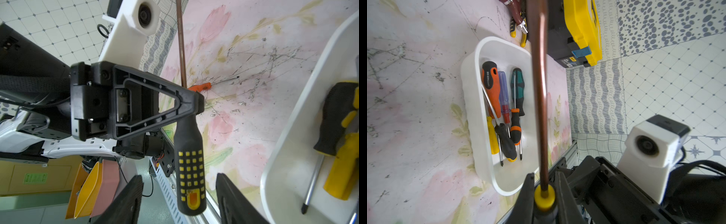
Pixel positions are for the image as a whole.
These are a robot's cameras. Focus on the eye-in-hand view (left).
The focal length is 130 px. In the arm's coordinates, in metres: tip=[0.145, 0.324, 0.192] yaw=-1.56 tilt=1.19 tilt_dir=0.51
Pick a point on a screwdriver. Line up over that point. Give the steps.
Screwdriver: pixel (189, 161)
Going straight down, the gripper lands at: (183, 180)
Offset right in the image ≈ 0.008 m
Offset up in the image ≈ 0.013 m
Image right, in the arm's axes = (cos(yaw), sin(yaw)) = (cos(-1.56), sin(-1.56)) = (0.011, -1.000)
Image up, in the arm's axes = (-sin(yaw), cos(yaw)) = (1.000, 0.011)
Move = offset right · image right + offset up · image up = 0.008 · (0.011, -1.000) + 0.013 · (1.000, 0.011) = (0.013, -0.008) m
New position = tip + move = (0.145, 0.324) + (0.013, -0.008) = (0.158, 0.316) m
Distance to move = √(0.013² + (-0.008)²) = 0.015 m
Already lined up (within 0.02 m)? 0.015 < 0.02, so yes
